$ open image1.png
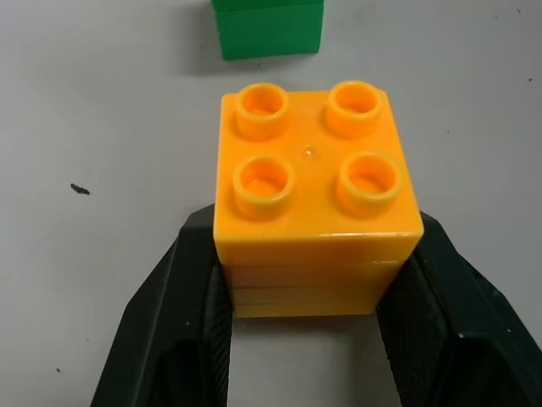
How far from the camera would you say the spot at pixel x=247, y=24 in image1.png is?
11.5 centimetres or so.

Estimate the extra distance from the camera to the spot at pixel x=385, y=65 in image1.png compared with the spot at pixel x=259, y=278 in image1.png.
Depth difference is 5.3 centimetres.

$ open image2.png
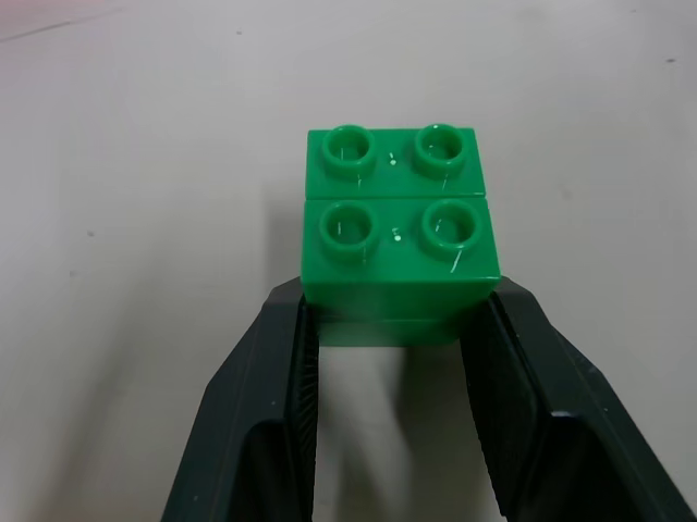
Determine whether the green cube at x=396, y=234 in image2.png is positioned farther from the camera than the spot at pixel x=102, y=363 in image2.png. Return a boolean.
false

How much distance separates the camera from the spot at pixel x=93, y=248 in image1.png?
Looks like 10.2 centimetres.

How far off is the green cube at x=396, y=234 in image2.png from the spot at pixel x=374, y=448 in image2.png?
4.6 centimetres

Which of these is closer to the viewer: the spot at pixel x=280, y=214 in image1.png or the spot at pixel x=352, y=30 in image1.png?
The spot at pixel x=280, y=214 in image1.png is closer to the camera.

